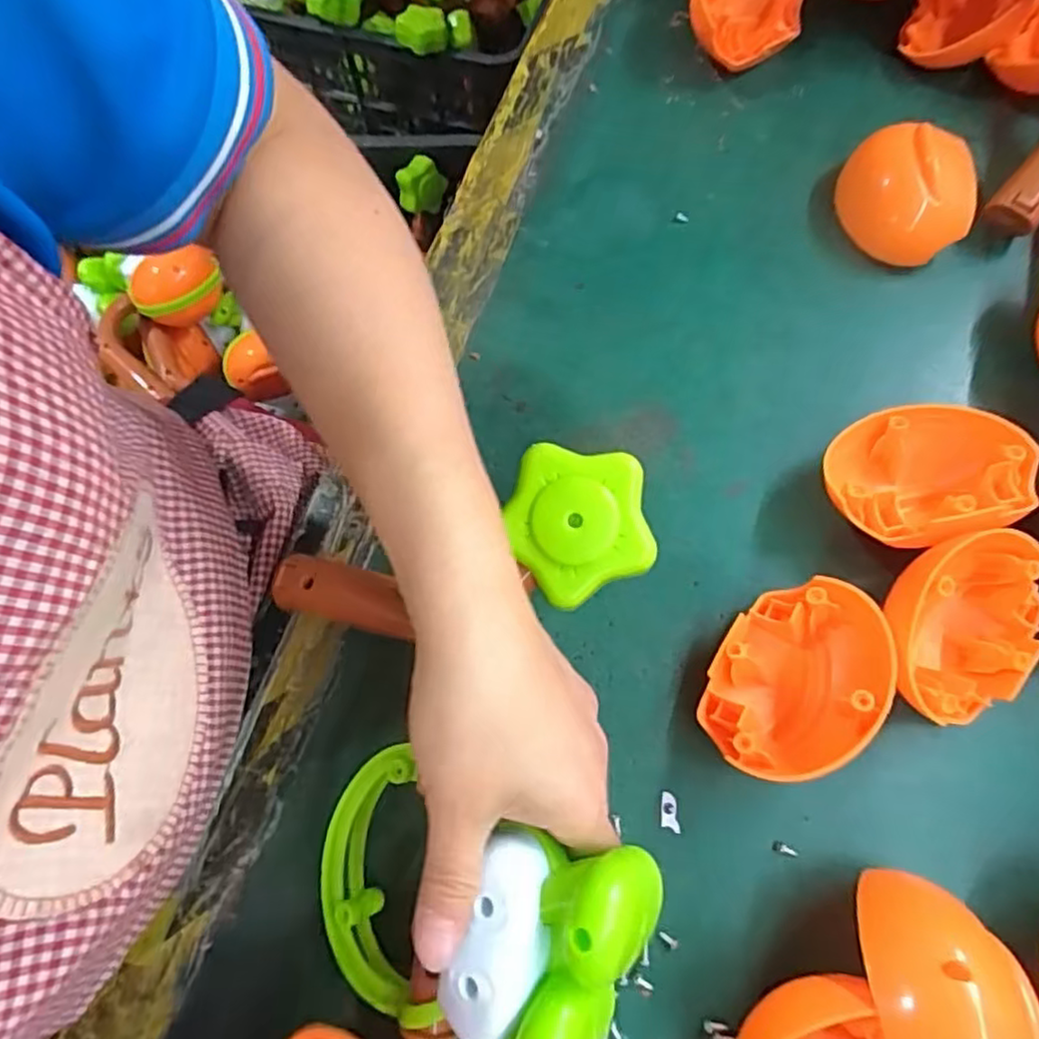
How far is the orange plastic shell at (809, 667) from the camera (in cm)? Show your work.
Edge pixels: (805, 582), (804, 782)
True size ~ 9.0 cm
Size in pixels = sqrt((805 - 804)**2 + (782 - 582)**2) = 200 px
Focal length ~ 670 px
Depth = focal length * true size / size in pixels = 670 * 9.0 / 200 = 30.1 cm
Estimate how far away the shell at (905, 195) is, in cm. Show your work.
Edge pixels: (905, 121), (905, 268)
True size ~ 8.7 cm
Size in pixels = 268 - 121 = 147 px
Depth = focal length * true size / size in pixels = 670 * 8.7 / 147 = 39.7 cm
